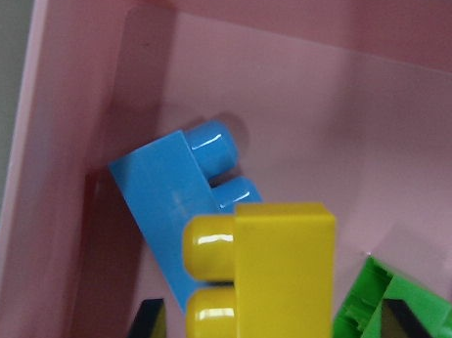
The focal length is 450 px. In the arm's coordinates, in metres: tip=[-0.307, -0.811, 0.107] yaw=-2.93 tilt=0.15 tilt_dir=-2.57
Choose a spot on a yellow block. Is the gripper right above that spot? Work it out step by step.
Yellow block: pixel (270, 247)
Where the gripper would land: (278, 313)
Offset right in the image ≈ -0.003 m
Offset up in the image ≈ 0.024 m
Image right, in the arm's axes = (cos(yaw), sin(yaw)) = (cos(-2.93), sin(-2.93)) = (-0.978, -0.210)
Image up, in the arm's axes = (-sin(yaw), cos(yaw)) = (0.210, -0.978)
Move = offset right × image right + offset up × image up = -0.003 × (-0.978, -0.210) + 0.024 × (0.210, -0.978) = (0.008, -0.023) m
Target = tip + move = (-0.307, -0.811) + (0.008, -0.023) = (-0.299, -0.834) m
Distance to move = √(0.008² + (-0.023)²) = 0.024 m
Lined up (within 0.02 m)? 0.024 ≥ 0.02, so no
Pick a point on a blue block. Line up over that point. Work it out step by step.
Blue block: pixel (163, 178)
Where the gripper would land: (278, 313)
Offset right in the image ≈ -0.041 m
Offset up in the image ≈ 0.043 m
Image right, in the arm's axes = (cos(yaw), sin(yaw)) = (cos(-2.93), sin(-2.93)) = (-0.978, -0.210)
Image up, in the arm's axes = (-sin(yaw), cos(yaw)) = (0.210, -0.978)
Move = offset right × image right + offset up × image up = -0.041 × (-0.978, -0.210) + 0.043 × (0.210, -0.978) = (0.049, -0.033) m
Target = tip + move = (-0.307, -0.811) + (0.049, -0.033) = (-0.258, -0.844) m
Distance to move = √(0.049² + (-0.033)²) = 0.059 m
Already lined up (within 0.02 m)? 0.059 ≥ 0.02, so no
